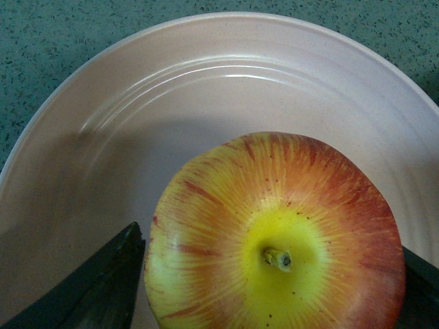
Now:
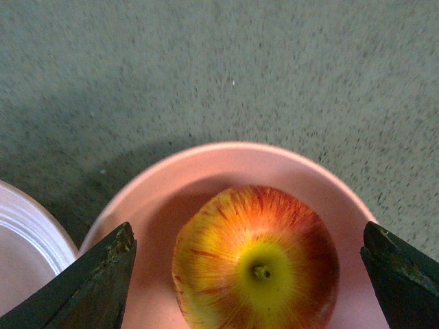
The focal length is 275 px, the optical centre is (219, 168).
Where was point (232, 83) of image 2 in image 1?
out of view
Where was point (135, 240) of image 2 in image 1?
on the gripper
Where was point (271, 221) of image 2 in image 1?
moved
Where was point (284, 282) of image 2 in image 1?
moved
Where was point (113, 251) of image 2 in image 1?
on the gripper
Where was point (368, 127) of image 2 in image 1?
out of view
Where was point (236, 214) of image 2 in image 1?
moved
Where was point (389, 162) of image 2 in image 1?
out of view
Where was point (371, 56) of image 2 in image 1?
out of view
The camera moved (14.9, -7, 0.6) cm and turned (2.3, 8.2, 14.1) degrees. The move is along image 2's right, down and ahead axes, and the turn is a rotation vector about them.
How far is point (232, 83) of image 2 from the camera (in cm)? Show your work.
In image 1: out of view, so can't triangulate
Estimated depth ≈ 21.2 cm
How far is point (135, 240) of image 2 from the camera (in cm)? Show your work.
In image 1: it moves with the camera, so can't triangulate
Estimated depth ≈ 9.5 cm
